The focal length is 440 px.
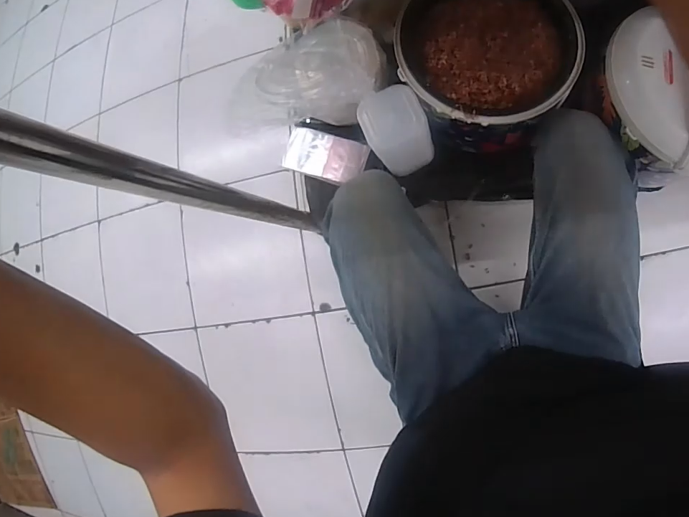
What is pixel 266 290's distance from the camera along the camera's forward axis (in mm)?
949

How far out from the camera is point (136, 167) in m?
0.374

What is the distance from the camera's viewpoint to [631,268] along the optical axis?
0.470 metres

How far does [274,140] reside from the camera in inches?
36.35

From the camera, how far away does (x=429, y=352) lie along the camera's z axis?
1.794ft

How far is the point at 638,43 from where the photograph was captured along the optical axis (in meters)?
0.422

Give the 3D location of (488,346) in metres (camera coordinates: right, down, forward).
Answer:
(0.184, 0.117, 0.543)

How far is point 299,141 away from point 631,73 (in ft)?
1.787

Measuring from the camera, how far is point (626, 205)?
0.478 metres

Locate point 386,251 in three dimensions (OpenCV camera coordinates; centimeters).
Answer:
(5.6, -0.9, 59.0)

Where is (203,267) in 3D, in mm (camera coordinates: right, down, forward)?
(-333, 24, 991)

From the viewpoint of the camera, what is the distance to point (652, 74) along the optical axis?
1.380ft

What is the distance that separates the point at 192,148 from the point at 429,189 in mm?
600

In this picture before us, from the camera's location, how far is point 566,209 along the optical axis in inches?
19.32
